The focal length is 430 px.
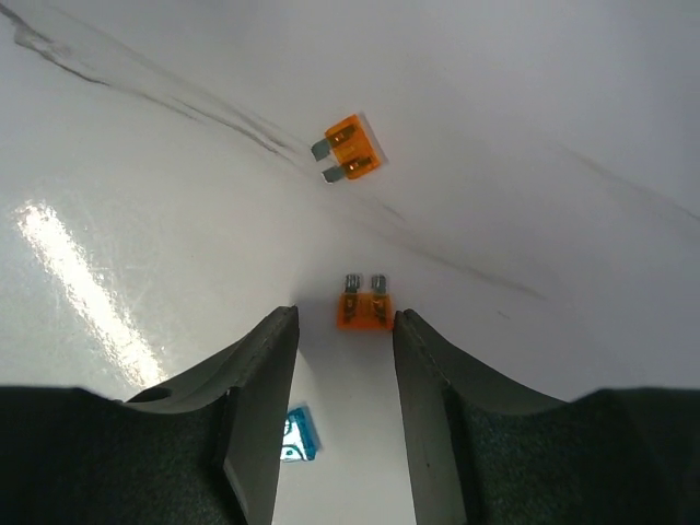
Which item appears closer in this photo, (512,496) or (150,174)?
(512,496)

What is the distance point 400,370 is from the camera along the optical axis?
128 mm

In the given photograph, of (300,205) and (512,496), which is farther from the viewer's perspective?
(300,205)

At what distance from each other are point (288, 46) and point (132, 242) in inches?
3.34

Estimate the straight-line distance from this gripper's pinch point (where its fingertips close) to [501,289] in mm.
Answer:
59

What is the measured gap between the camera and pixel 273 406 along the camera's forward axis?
0.338ft

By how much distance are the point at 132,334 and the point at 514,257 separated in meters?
0.138

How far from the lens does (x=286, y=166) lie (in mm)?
145

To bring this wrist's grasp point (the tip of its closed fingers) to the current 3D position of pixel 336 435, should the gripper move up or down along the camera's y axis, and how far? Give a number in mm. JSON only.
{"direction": "down", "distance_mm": 45}

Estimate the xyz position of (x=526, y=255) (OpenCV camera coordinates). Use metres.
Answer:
(0.061, -0.004, 0.150)

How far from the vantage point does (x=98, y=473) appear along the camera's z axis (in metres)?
0.039

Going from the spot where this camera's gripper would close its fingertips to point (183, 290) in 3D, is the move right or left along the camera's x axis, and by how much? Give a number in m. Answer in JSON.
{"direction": "left", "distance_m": 0.054}

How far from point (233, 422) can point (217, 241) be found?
3.61 inches

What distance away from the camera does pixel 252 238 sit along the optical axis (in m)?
0.149

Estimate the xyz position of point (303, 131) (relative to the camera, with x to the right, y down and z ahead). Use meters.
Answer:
(-0.017, -0.045, 0.144)

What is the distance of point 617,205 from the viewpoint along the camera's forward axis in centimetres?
14.8

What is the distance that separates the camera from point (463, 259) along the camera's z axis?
0.150 m

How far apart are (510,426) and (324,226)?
11.2 centimetres

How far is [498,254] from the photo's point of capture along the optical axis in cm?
15.0

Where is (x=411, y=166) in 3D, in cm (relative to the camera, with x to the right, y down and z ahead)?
(2.0, -3.3, 14.6)

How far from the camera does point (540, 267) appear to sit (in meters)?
0.151

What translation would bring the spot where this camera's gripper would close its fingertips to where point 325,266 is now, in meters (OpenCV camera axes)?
(-0.004, -0.018, 0.001)

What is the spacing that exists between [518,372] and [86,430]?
0.148 metres

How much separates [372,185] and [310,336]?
57 mm
